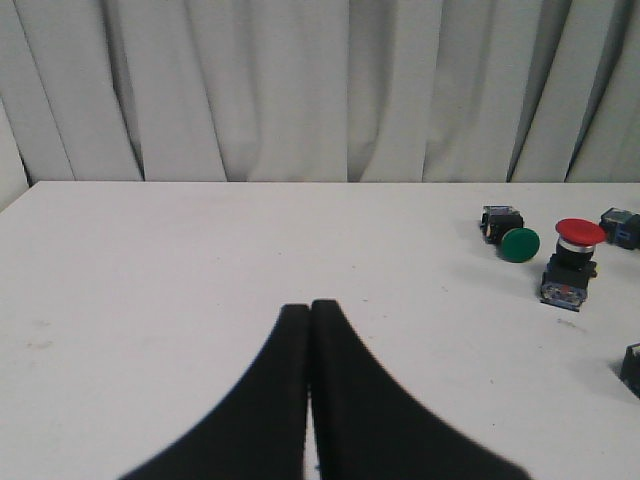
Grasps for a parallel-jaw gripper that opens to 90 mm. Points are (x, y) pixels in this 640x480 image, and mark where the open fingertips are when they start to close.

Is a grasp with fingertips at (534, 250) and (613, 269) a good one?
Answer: Yes

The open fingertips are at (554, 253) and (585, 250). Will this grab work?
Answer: No

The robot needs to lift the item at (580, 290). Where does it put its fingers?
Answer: [[537, 248], [611, 265]]

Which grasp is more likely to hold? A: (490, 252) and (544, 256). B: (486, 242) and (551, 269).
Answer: A

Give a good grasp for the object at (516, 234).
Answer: [[481, 251], [554, 259]]

